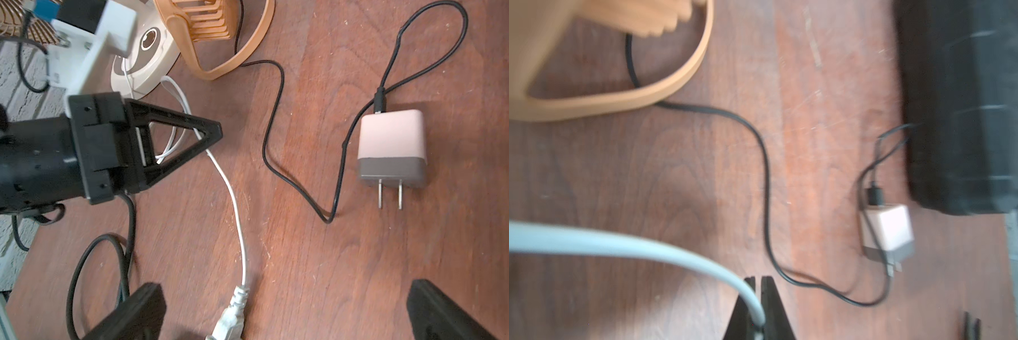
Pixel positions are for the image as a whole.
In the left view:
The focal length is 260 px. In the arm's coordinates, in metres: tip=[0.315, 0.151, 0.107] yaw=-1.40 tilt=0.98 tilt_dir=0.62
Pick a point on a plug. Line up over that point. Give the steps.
Plug: at (225, 338)
Going straight down, the gripper lands at: (370, 282)
Gap right in the image ≈ -0.113 m
Gap up in the image ≈ -0.040 m
Image right, in the arm's axes = (cos(yaw), sin(yaw)) = (cos(-1.40), sin(-1.40)) = (0.170, -0.985)
Image up, in the arm's axes = (-sin(yaw), cos(yaw)) = (0.985, 0.170)
Move = gap right × image right + gap up × image up = -0.113 × (0.170, -0.985) + (-0.040) × (0.985, 0.170) = (-0.059, 0.105) m
Goal = tip + move = (0.315, 0.151) + (-0.059, 0.105) = (0.256, 0.256) m
Length of the move = √((-0.059)² + 0.105²) = 0.120 m
Lined up before moving (within 0.02 m)? 0.120 ≥ 0.02, so no
